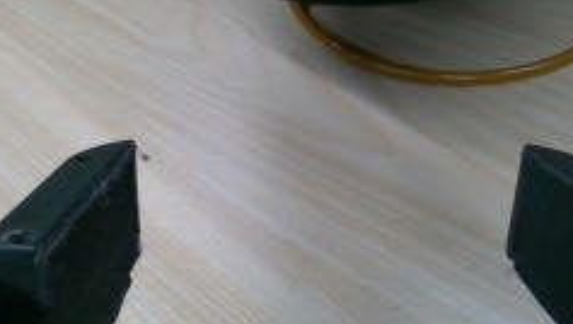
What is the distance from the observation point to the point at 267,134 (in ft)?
0.674

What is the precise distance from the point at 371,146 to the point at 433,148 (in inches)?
0.89

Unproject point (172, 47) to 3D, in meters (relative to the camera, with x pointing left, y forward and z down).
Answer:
(0.053, 0.240, -0.053)

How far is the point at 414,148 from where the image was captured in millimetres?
194

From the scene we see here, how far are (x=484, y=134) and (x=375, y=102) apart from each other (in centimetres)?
4.2

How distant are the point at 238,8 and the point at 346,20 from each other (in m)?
0.054

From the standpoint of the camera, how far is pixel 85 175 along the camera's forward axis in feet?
0.266

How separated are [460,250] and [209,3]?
165mm

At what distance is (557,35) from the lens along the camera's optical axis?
0.709 feet

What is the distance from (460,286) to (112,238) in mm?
117

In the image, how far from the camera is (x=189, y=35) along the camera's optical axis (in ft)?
0.797

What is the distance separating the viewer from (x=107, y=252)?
81 mm

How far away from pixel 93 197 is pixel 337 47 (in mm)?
165

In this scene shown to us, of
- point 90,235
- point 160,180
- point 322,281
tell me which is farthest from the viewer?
point 160,180

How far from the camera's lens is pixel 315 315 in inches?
6.45

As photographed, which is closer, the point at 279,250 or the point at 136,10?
the point at 279,250

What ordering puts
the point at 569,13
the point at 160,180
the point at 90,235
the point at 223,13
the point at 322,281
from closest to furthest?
the point at 90,235, the point at 322,281, the point at 160,180, the point at 569,13, the point at 223,13

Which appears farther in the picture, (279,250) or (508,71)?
(508,71)

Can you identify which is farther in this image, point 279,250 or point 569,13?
point 569,13

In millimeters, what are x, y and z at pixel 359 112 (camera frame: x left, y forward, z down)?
(-28, 206, -20)

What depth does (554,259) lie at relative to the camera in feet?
0.289

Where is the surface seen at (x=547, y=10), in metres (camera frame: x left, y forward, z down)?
(-0.112, 0.224, -0.065)

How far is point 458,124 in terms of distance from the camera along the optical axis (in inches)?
7.77
